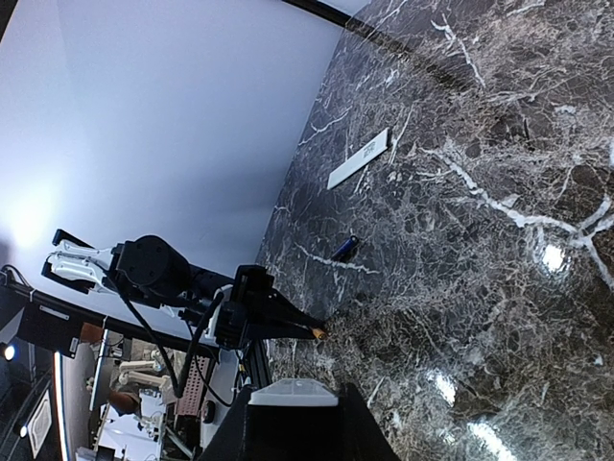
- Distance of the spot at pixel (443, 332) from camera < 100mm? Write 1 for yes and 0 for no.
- 0
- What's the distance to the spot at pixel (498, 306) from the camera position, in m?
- Somewhere near 0.161m.
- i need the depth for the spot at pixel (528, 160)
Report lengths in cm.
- Maybe 16.5cm.
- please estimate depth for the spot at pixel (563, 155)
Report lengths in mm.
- Maybe 139mm.
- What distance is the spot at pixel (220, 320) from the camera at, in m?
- Estimated at 0.278m.
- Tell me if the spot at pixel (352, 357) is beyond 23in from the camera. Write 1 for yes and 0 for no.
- 0
